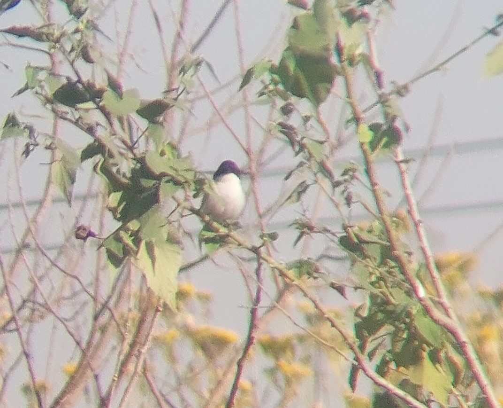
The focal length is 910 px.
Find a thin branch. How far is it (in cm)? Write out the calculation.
Pixel: (249, 334)
Endpoints: (231, 406), (258, 249)
Apparent size = sqrt((258 - 231)^2 + (406 - 249)^2) = 159 px
Real size: about 18.6 cm
Distance from the camera = focal length * real size / apparent size = 910 * 18.6 / 159 = 106.5 cm
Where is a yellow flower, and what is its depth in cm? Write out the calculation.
Pixel: (213, 339)
Endpoints: (192, 336), (237, 341)
Apparent size = sqrt((237 - 192)^2 + (341 - 336)^2) = 45 px
Real size: about 6.4 cm
Distance from the camera = focal length * real size / apparent size = 910 * 6.4 / 45 = 129.4 cm
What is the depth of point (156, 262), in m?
0.76
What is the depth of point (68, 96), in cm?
74.9
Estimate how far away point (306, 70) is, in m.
0.69
